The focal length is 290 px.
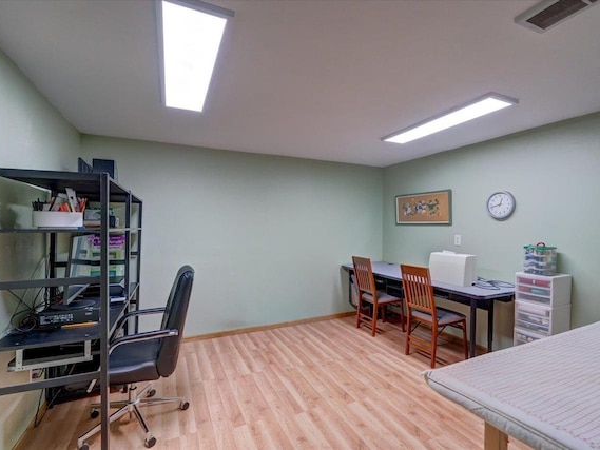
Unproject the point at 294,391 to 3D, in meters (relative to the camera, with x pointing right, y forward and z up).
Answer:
(-0.04, 2.36, -1.34)

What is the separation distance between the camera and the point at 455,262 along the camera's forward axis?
2.84 meters

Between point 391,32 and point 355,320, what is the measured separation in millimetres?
3572

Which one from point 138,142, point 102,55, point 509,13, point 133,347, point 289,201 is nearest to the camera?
point 509,13

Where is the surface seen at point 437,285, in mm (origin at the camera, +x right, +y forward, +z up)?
(1353, 2819, -591)

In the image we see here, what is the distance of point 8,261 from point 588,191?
13.1 feet

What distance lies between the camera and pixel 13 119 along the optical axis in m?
1.70

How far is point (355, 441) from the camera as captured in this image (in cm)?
180

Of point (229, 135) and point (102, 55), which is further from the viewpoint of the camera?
point (229, 135)

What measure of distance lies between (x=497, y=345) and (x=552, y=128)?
2.11m

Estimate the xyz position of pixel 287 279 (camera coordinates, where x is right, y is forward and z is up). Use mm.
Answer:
(-160, 3897, -727)

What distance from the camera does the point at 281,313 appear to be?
3.86 metres

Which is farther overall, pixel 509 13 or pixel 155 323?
pixel 155 323

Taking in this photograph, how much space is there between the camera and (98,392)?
241cm

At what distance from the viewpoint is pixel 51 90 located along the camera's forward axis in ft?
6.60

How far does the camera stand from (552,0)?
1.10 metres

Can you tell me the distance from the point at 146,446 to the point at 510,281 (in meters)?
3.25

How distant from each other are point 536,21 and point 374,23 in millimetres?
692

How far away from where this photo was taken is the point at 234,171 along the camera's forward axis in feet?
11.8

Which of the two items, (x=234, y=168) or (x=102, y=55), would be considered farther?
(x=234, y=168)

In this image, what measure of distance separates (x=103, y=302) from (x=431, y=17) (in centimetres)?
204

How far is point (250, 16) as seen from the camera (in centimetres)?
127

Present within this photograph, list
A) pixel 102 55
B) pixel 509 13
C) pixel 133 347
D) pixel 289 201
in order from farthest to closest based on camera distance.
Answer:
pixel 289 201, pixel 133 347, pixel 102 55, pixel 509 13
